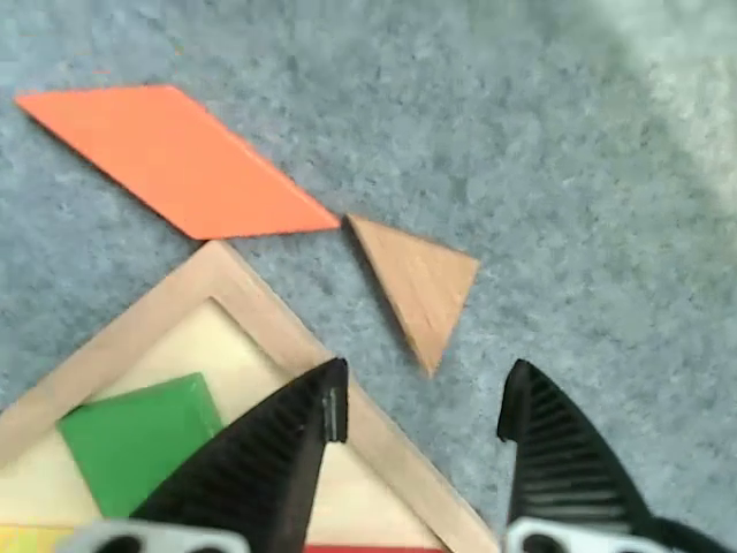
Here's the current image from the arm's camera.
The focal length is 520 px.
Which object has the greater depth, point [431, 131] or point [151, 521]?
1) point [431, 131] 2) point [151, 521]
1) point [431, 131]
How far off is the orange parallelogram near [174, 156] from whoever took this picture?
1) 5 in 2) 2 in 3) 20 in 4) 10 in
1) 5 in
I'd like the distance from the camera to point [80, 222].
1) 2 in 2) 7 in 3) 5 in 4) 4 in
3) 5 in
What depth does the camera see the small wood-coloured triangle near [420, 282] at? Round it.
5 in.
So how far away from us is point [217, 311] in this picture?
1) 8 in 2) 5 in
2) 5 in
